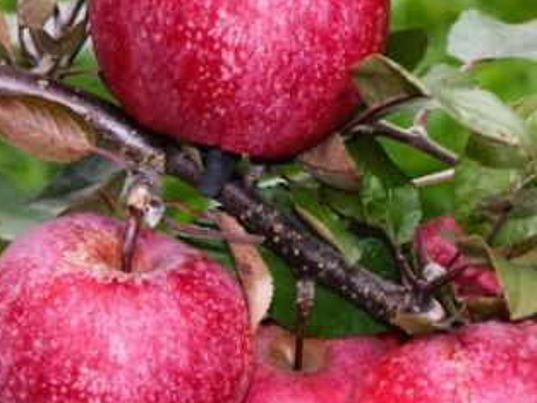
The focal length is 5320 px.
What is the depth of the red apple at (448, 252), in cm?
149.2
